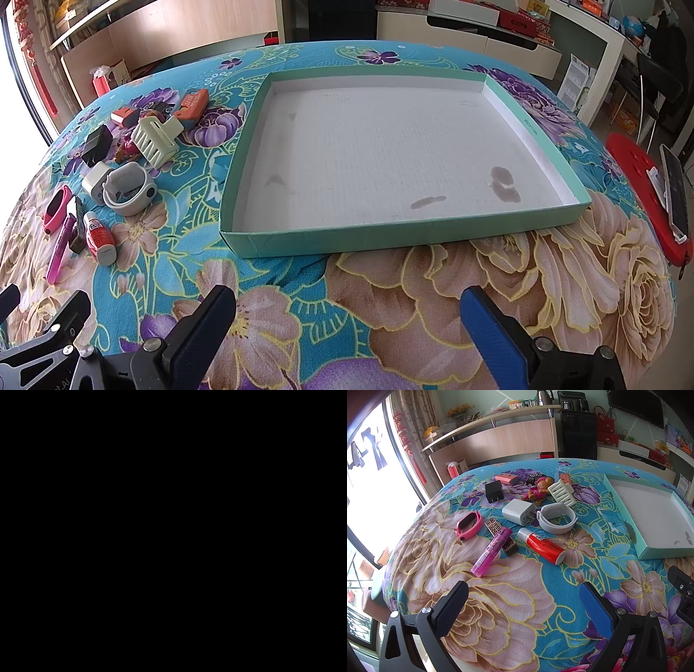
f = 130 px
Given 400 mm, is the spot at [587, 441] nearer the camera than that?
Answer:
no
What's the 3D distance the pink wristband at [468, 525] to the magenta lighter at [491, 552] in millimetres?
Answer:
111
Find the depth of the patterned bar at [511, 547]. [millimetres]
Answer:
184
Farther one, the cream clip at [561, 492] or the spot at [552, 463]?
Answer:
spot at [552, 463]
